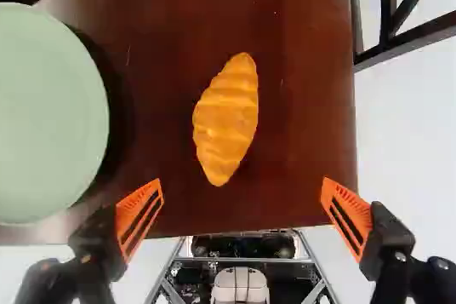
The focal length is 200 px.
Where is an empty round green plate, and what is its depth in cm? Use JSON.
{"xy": [29, 111], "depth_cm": 22.5}
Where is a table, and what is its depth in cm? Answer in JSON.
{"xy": [300, 83], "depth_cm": 23.1}
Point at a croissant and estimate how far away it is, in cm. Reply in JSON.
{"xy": [225, 119], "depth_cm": 19.4}
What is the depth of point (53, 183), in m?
0.235
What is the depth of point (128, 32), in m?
0.230
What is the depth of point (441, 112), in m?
0.935
